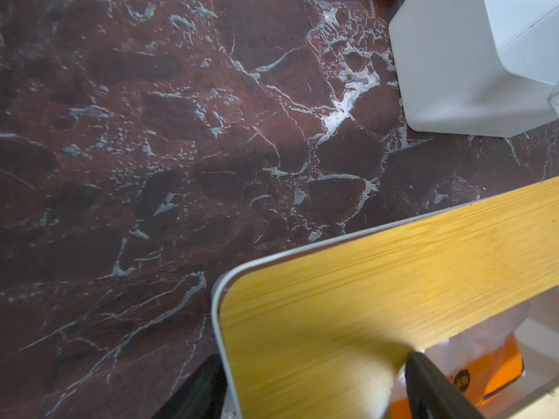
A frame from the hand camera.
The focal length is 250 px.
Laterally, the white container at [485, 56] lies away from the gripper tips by 13 centimetres to the right.
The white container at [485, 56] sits 19 centimetres from the camera.
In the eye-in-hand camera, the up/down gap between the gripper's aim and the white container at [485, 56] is 11 centimetres up.
